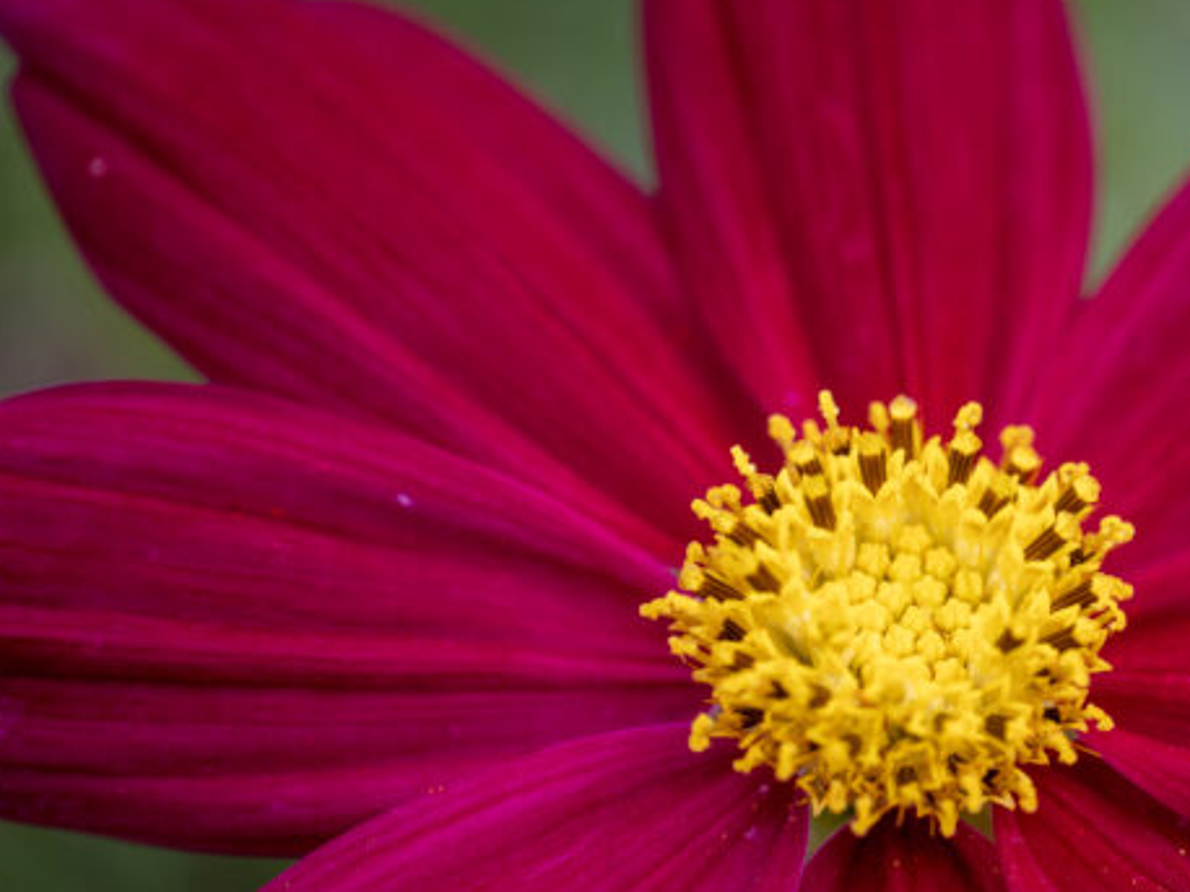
The red petal seen at (359, 222) appears at a camera distance of 95 millimetres.
The camera is separated from the flower disc florets by 92 millimetres.
The distance from the camera to the surface at (1048, 833) is 90 millimetres.
distance from the surface at (1048, 833) to the surface at (131, 513) is roughly 31 millimetres
The camera depth at the surface at (131, 513) is 88 millimetres.
In camera coordinates, the surface at (362, 237) has a depth of 95 millimetres.
The 3D distance between the flower disc florets seen at (897, 617) and the red petal seen at (359, 222) comes to 23 millimetres.
The surface at (754, 425) is at a depth of 98 millimetres.
